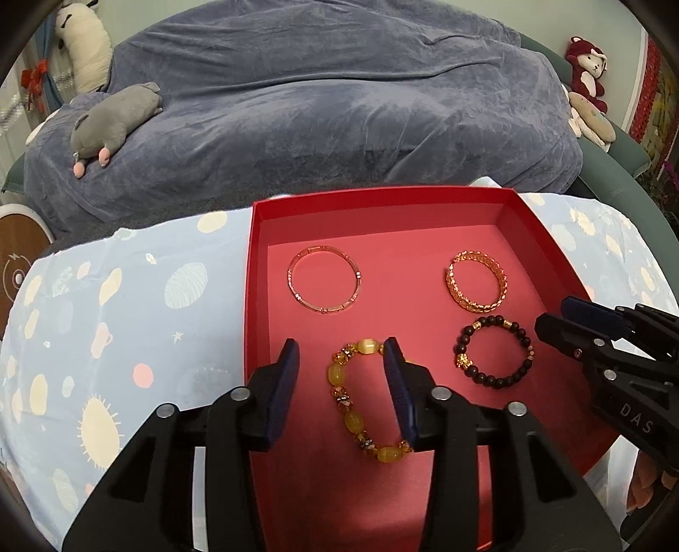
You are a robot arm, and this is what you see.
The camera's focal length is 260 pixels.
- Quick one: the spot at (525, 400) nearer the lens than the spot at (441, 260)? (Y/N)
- Y.
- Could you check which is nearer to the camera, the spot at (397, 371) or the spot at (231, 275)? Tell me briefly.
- Pretty sure it's the spot at (397, 371).
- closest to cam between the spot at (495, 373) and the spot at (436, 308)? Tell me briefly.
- Should be the spot at (495, 373).
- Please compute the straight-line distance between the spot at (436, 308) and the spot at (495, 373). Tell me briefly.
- My estimate is 6.7 centimeters.
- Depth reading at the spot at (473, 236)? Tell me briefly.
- Its depth is about 23.1 centimeters.
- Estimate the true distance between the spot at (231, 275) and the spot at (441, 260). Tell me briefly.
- The distance is about 17.8 centimeters.
